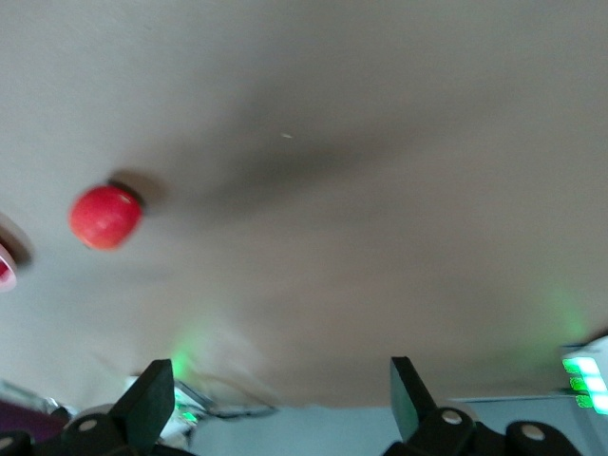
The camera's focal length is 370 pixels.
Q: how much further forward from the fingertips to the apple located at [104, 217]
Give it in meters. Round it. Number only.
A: 0.26
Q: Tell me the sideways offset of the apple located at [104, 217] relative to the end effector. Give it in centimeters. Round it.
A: left by 21
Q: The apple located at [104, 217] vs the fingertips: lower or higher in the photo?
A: higher
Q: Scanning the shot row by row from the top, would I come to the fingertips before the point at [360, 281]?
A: no
